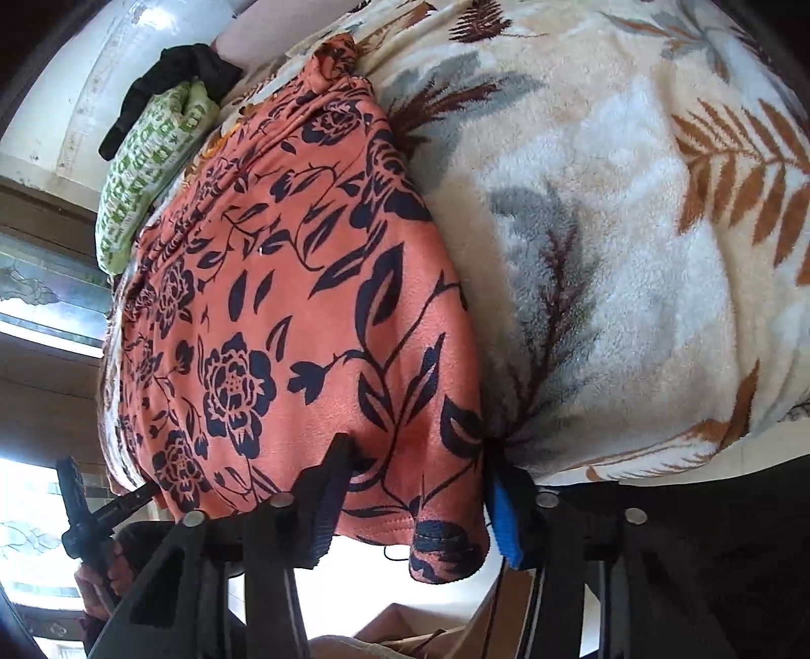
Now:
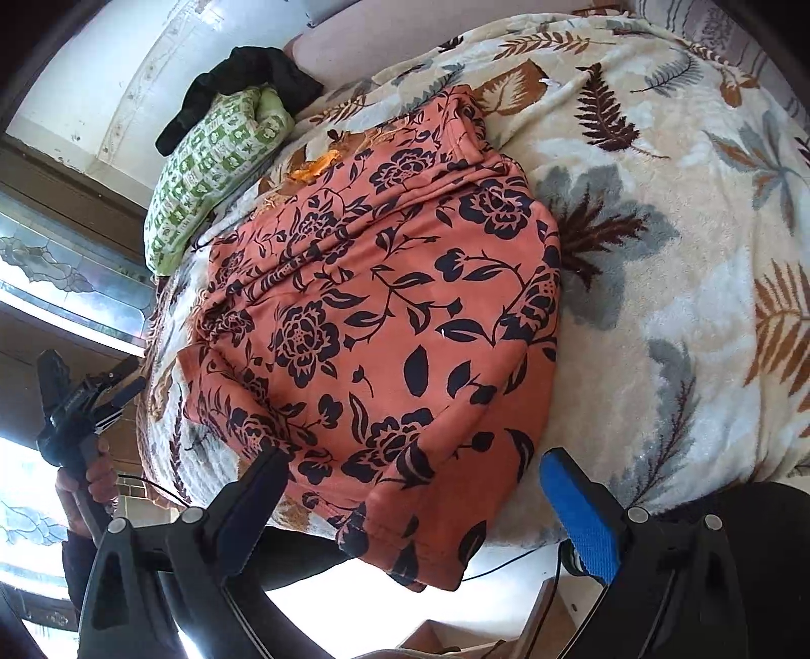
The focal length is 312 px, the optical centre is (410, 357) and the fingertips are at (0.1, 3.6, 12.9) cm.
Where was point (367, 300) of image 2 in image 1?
[214, 240]
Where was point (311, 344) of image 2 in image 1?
[175, 295]
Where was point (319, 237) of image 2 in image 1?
[201, 199]
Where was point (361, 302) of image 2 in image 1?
[208, 244]
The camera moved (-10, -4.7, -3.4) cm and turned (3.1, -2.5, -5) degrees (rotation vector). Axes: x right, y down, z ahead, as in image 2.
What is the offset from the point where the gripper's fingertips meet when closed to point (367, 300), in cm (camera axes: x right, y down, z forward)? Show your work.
In image 1: (214, 240)
Lens distortion: too large to triangulate
Estimated depth ≈ 23.5 cm
Right of the camera = (x - centre x) * depth / focal length = (367 - 410) * 23.5 / 312 = -3.2 cm
Down from the camera = (y - centre y) * depth / focal length = (300 - 357) * 23.5 / 312 = -4.3 cm
From the fingertips = (right, down, depth) - fingertips = (-3.2, -4.3, 23.5) - (0.1, 3.6, 12.9) = (-3.3, -7.9, 10.6) cm
Between the fingers? no
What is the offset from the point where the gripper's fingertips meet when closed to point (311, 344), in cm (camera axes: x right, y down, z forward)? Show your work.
In image 1: (175, 295)
Lens distortion: too large to triangulate
Estimated depth ≈ 24.8 cm
Right of the camera ≈ -8.2 cm
Down from the camera ≈ -1.1 cm
From the fingertips = (right, down, depth) - fingertips = (-8.2, -1.1, 24.8) - (0.1, 3.6, 12.9) = (-8.3, -4.7, 11.9) cm
Between the fingers? no
